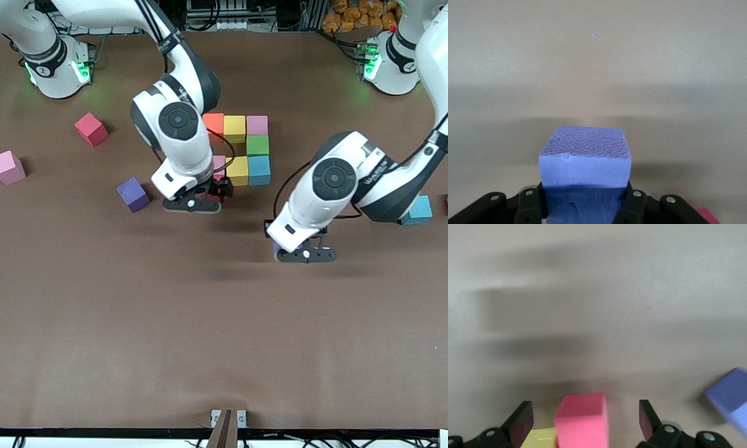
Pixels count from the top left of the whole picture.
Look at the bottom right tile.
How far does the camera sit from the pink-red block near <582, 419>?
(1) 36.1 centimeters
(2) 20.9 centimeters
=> (2) 20.9 centimeters
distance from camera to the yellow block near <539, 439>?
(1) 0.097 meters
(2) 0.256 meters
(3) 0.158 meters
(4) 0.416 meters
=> (2) 0.256 meters
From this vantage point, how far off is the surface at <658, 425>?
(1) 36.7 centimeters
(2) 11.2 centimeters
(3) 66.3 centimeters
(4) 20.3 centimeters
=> (2) 11.2 centimeters
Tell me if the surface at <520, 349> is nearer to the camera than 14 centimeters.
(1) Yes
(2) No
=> (2) No
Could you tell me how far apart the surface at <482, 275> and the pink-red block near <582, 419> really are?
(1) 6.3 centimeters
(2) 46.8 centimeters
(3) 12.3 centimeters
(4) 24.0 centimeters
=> (4) 24.0 centimeters
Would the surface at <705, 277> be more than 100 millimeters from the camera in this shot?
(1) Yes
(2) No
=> (1) Yes
